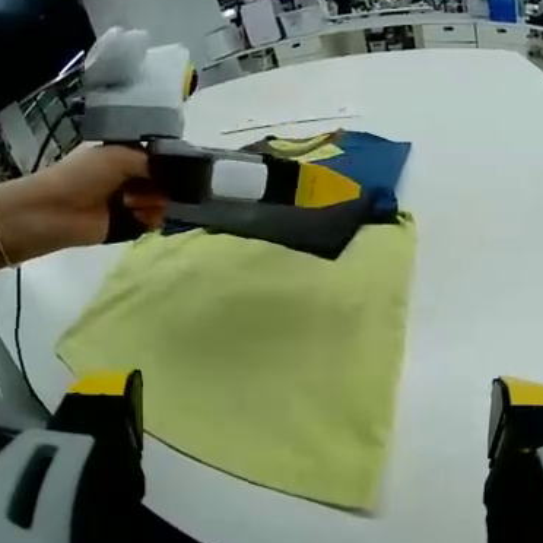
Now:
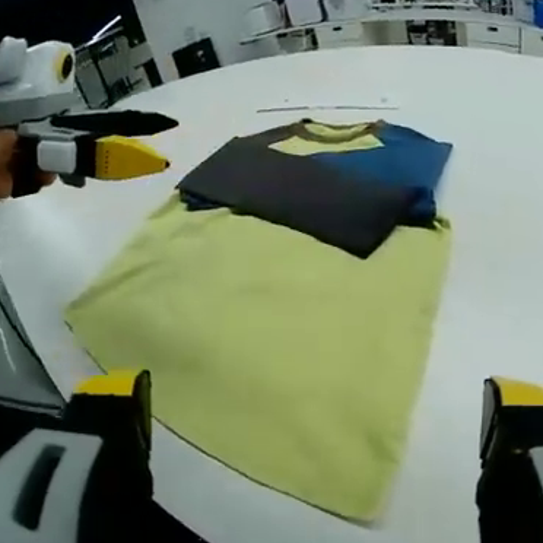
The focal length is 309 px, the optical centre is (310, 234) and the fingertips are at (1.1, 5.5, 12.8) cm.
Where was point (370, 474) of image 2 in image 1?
[359, 462]
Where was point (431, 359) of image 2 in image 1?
[406, 349]
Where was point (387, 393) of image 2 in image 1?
[367, 383]
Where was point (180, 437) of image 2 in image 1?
[172, 447]
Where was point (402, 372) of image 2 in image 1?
[379, 363]
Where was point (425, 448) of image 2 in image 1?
[410, 433]
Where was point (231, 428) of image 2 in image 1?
[220, 432]
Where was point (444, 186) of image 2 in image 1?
[404, 182]
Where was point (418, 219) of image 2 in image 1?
[381, 217]
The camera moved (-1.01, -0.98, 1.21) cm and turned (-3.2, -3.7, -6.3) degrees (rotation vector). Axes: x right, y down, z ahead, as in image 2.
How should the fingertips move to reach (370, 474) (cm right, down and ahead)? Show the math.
In image 1: (359, 462)
Lens distortion: too large to triangulate
Depth by eye ~ 13.1 cm
Right of the camera ~ 3.3 cm
Down from the camera ~ 13.4 cm
Offset = (right, down, depth) - fingertips = (3.3, 13.4, 13.1) - (1.1, 5.5, 12.8) = (2.2, 7.9, 0.3) cm
If I closed now, would that point be between the fingertips? no
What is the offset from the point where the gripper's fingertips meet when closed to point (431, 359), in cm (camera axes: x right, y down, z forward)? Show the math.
In image 1: (406, 349)
Lens distortion: too large to triangulate
Depth by eye ~ 17.6 cm
Right of the camera ~ 7.8 cm
Down from the camera ~ 8.1 cm
Offset = (right, down, depth) - fingertips = (7.8, 8.1, 17.6) - (1.1, 5.5, 12.8) = (6.7, 2.6, 4.8) cm
If I closed now, would that point be between the fingertips? no
